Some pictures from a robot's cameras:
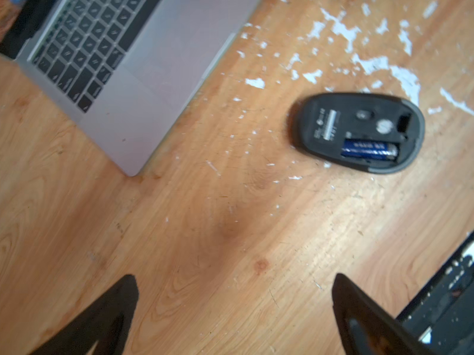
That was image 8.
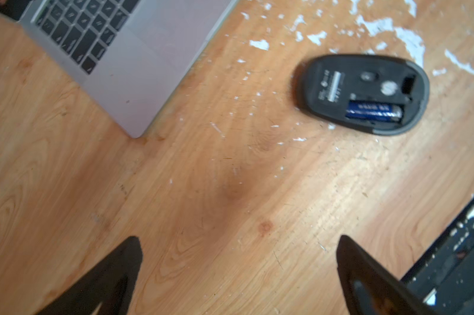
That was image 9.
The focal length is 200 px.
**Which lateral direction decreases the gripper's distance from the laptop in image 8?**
left

